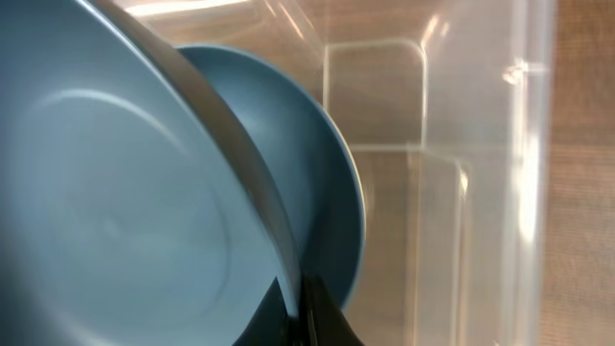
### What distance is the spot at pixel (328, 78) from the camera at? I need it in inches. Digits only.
9.1

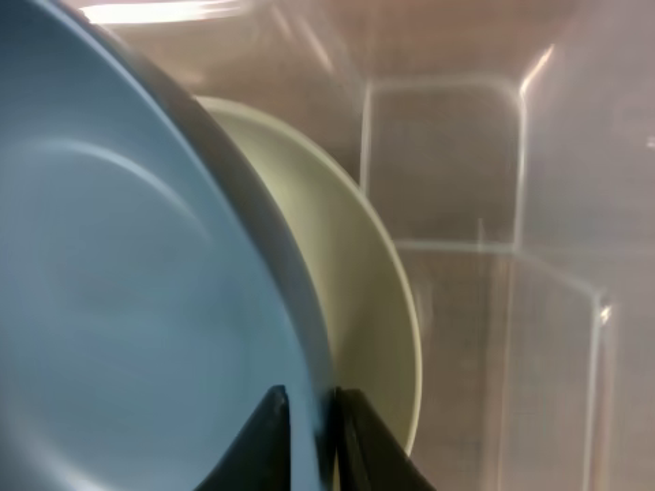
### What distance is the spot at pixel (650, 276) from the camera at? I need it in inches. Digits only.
7.2

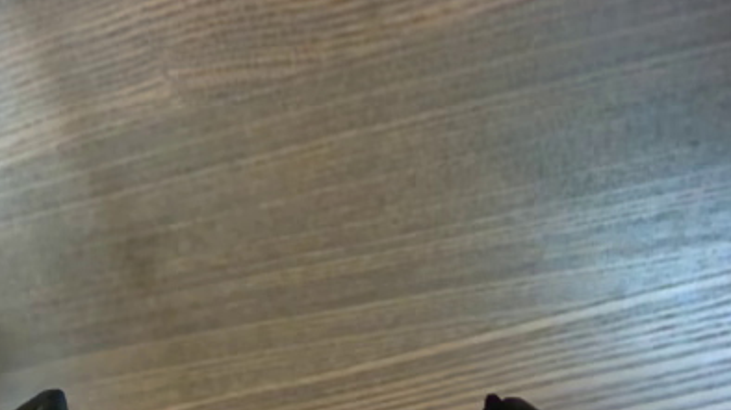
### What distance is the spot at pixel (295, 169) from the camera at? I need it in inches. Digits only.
8.5

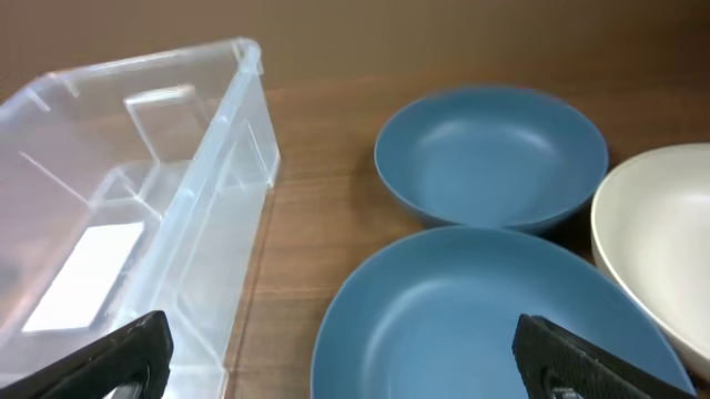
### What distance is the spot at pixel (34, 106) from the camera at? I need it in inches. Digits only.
15.4

